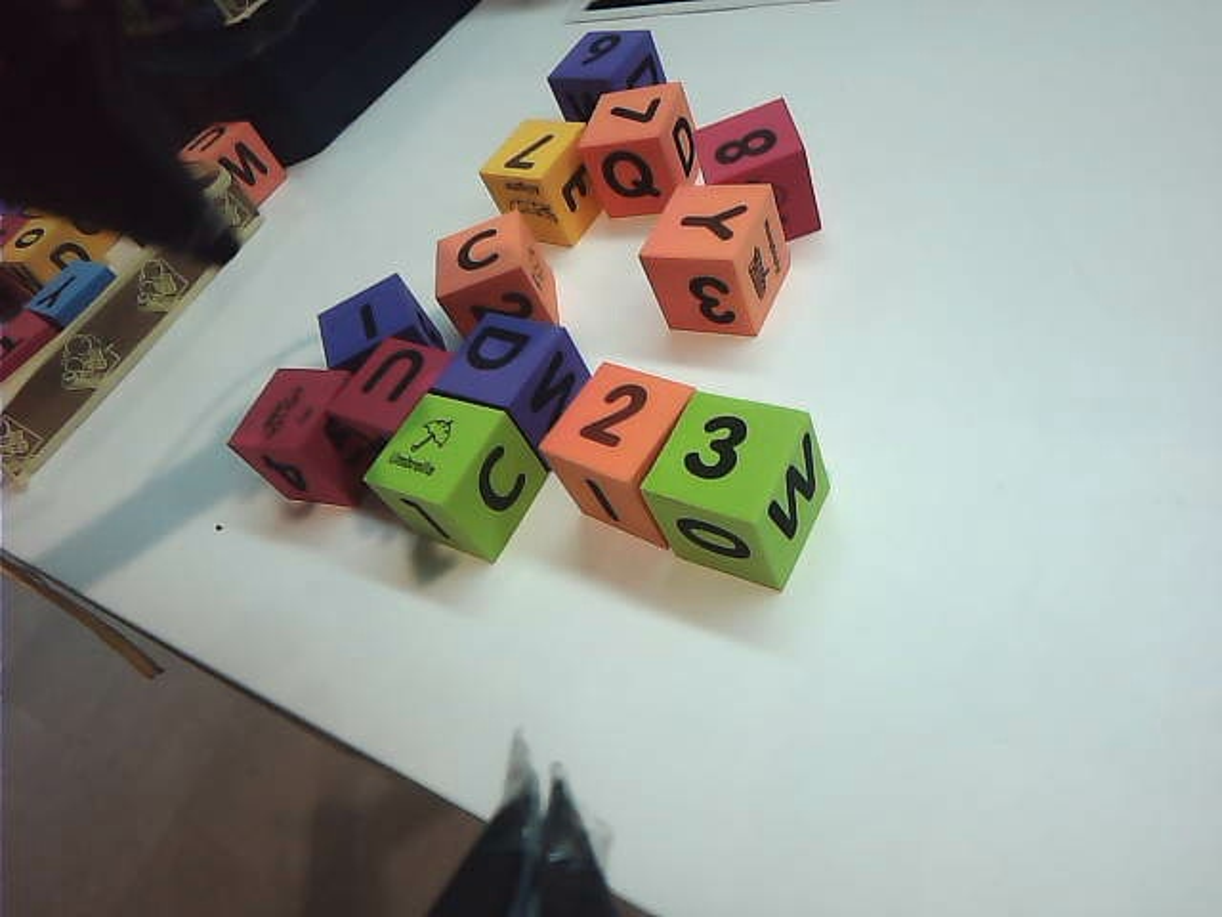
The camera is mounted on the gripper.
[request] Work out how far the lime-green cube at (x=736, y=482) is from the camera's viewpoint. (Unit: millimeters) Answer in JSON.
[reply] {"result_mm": 314}
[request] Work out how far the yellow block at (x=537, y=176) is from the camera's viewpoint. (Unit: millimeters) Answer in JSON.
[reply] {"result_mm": 486}
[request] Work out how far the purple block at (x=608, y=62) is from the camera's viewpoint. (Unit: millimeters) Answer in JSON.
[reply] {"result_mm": 537}
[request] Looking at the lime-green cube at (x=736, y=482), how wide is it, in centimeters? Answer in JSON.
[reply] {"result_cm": 6.7}
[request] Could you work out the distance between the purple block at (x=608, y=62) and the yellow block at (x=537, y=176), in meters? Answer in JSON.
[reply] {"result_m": 0.108}
